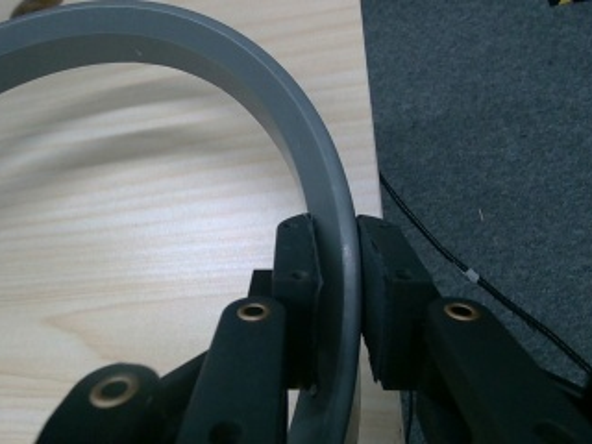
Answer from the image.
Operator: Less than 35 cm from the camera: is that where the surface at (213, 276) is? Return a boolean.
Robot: true
